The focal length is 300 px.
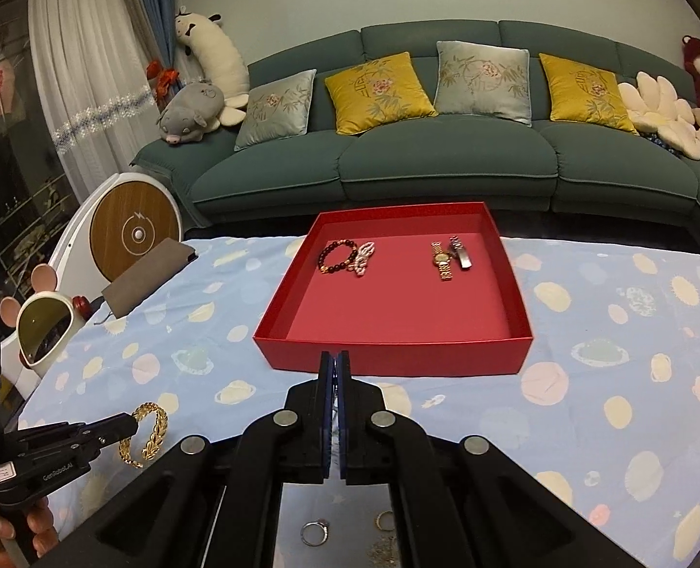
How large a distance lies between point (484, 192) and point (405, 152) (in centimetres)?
27.3

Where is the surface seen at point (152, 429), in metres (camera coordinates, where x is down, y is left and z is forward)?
(0.158, 0.209, 0.242)

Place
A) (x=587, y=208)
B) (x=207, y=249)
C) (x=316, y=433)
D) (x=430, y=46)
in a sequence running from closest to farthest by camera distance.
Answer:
(x=316, y=433) → (x=207, y=249) → (x=587, y=208) → (x=430, y=46)

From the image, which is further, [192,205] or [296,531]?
[192,205]

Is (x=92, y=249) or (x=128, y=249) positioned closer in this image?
(x=92, y=249)

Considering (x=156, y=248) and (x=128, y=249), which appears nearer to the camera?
(x=156, y=248)

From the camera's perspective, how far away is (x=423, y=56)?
1.09 m

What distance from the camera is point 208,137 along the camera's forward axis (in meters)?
1.23

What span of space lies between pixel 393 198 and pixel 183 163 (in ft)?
3.12

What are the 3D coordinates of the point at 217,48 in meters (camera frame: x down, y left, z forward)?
(-1.451, 0.789, 1.284)

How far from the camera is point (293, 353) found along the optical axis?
0.869 ft

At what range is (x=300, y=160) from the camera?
3.222 feet

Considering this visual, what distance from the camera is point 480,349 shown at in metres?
0.22

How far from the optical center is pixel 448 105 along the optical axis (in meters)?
1.03

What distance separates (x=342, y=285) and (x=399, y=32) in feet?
4.72

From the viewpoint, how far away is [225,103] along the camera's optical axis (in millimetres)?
1299

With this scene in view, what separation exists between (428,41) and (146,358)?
1586 mm

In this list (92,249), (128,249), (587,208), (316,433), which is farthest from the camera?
(128,249)

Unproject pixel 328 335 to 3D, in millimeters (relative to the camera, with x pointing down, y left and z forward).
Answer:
(54, 22, 313)

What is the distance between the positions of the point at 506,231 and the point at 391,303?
92.5cm

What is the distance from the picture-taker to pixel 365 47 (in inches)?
46.37

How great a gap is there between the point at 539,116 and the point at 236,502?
1.42 meters

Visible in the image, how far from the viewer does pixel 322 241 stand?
43.9 cm
